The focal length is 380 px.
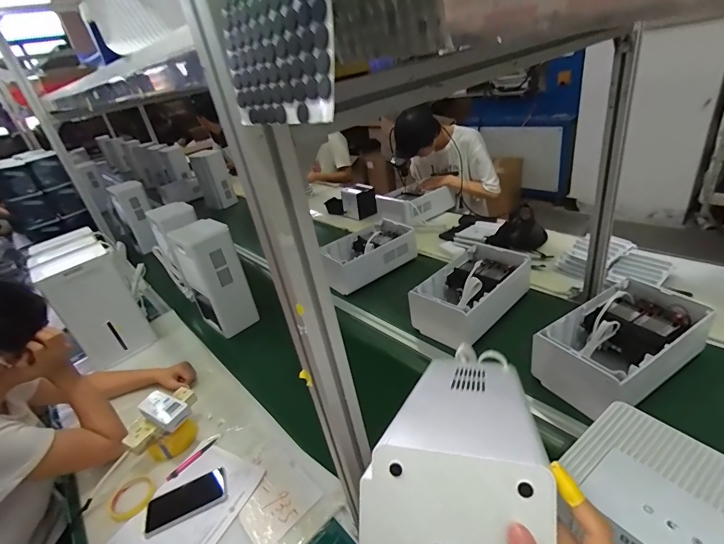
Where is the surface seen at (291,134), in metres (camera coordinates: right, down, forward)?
(-0.058, -0.113, 0.315)

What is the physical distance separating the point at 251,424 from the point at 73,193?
73.71 inches

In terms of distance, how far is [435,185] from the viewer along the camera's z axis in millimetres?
1817

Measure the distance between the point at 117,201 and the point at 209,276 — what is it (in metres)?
1.223

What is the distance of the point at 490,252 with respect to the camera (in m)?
1.273

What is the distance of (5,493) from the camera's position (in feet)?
2.465

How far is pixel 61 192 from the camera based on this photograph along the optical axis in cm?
199.5

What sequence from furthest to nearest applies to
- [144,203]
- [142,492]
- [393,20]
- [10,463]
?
[144,203], [142,492], [10,463], [393,20]

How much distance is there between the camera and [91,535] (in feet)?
2.612

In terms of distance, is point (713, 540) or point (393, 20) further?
point (713, 540)

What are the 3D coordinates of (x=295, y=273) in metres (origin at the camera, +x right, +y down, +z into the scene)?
(-0.064, 0.001, 0.368)

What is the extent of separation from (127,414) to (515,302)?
1.174 m

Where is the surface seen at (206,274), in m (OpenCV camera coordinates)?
(-0.503, 0.009, 1.244)

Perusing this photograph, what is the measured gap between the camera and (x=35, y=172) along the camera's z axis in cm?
209.3

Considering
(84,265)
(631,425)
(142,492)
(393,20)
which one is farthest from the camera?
(84,265)

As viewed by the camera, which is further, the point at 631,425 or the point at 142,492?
the point at 142,492

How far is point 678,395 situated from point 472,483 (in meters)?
1.537

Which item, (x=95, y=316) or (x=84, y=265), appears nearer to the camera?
(x=84, y=265)

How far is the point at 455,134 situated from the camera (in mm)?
1746

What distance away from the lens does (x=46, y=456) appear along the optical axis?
31.59 inches

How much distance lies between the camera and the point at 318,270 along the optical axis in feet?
1.254

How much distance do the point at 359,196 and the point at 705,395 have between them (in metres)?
1.578

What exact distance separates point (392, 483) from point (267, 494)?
60.2cm
